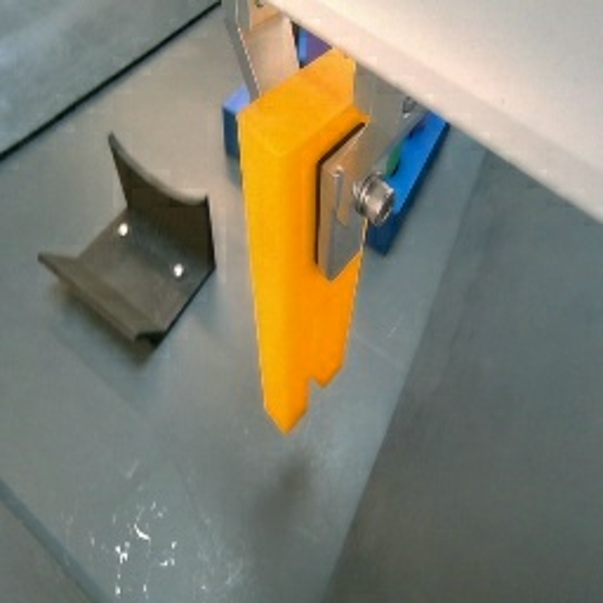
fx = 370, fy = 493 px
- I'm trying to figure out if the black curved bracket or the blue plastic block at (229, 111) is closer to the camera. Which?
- the black curved bracket
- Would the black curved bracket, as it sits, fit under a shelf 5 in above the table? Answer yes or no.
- yes
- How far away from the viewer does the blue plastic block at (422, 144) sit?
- 16.8 in
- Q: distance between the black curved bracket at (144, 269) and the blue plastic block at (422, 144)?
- 12.8 in
